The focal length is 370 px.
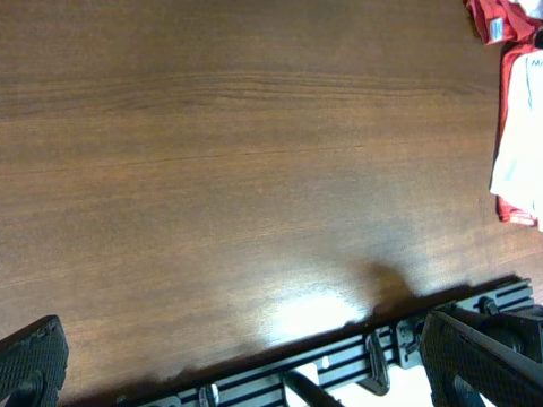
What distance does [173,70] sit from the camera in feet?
1.414

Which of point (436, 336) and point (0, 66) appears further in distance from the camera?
point (0, 66)

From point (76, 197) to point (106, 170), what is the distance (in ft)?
0.142

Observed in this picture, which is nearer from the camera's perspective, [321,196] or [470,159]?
[321,196]

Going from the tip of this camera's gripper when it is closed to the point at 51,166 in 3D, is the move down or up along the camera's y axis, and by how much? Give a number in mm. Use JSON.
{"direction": "up", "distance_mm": 73}

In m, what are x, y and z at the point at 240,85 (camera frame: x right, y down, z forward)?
(-0.040, -0.150, 0.465)

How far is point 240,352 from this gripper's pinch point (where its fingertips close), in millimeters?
388

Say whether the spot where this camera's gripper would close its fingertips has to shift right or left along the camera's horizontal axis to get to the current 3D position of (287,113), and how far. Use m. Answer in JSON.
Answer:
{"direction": "right", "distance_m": 0.028}

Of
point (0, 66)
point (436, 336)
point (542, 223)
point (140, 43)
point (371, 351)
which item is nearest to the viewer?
point (436, 336)

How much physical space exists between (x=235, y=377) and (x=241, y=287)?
105mm

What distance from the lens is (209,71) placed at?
45.0cm

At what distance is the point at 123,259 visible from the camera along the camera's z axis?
39.9 centimetres

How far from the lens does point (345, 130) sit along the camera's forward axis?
0.528 metres

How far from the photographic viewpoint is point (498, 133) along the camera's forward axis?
0.661 m

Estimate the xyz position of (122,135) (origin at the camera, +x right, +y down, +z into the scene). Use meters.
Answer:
(-0.168, -0.077, 0.404)

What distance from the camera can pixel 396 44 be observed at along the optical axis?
1.887 feet

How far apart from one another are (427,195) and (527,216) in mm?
226

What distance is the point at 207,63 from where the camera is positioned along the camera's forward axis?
1.472 ft

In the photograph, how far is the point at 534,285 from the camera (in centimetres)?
68.3

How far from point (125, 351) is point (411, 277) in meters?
0.413

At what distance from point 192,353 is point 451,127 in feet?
1.718

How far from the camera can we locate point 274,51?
48.8cm

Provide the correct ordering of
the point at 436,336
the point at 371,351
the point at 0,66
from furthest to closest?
1. the point at 371,351
2. the point at 0,66
3. the point at 436,336

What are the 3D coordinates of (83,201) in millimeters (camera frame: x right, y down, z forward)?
(-204, -2, 384)

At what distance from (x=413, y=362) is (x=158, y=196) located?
16.29 inches

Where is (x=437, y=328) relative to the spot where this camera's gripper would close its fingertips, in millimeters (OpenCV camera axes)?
(48, -3, -3)

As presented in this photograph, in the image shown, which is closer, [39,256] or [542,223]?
[39,256]
